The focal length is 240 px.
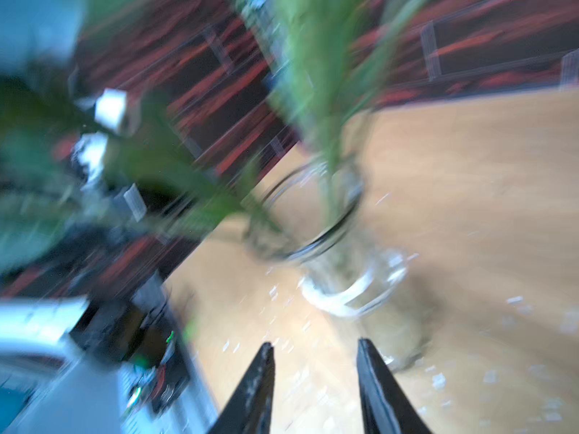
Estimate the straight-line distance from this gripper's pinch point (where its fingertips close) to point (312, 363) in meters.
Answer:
0.25

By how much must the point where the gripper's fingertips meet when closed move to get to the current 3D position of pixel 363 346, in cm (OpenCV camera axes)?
(1.8, -0.6, -0.9)

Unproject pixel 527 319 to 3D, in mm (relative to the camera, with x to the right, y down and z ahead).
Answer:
(236, 95, 221)

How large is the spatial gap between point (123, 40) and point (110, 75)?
8.1 cm

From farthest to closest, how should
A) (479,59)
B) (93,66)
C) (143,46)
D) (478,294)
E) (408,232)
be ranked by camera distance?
(143,46) > (93,66) > (479,59) > (408,232) > (478,294)

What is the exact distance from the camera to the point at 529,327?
0.712 ft

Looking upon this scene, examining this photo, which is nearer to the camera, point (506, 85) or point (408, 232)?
point (408, 232)

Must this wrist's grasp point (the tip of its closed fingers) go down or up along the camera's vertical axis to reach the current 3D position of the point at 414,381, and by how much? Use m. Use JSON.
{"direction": "down", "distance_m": 0.108}

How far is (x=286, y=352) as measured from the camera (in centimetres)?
34.4

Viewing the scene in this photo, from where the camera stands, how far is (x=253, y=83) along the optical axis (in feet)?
2.61

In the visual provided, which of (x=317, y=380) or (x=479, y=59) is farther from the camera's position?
(x=479, y=59)

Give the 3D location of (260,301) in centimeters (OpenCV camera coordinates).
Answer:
(-4.9, 13.8, 43.6)

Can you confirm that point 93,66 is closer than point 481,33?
No

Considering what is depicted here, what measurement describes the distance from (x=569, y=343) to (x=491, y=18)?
0.50 m

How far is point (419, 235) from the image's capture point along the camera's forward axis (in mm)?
346

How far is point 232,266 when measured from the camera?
0.55 m

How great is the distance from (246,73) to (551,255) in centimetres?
82.2

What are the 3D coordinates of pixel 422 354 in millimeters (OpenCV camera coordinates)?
(144, 139, 252)

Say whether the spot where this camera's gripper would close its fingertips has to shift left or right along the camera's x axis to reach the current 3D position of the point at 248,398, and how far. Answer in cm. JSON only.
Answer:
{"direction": "left", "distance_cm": 2.0}

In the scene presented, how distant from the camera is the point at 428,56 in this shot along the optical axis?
1.711 ft

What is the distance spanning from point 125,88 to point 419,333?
0.77 m

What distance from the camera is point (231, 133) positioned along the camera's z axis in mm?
789

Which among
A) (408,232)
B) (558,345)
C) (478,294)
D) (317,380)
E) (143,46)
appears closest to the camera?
(558,345)

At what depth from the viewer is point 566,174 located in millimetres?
285

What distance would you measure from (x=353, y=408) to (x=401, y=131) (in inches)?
20.22

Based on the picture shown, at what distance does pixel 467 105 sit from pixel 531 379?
485 mm

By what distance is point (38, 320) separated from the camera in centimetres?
36.7
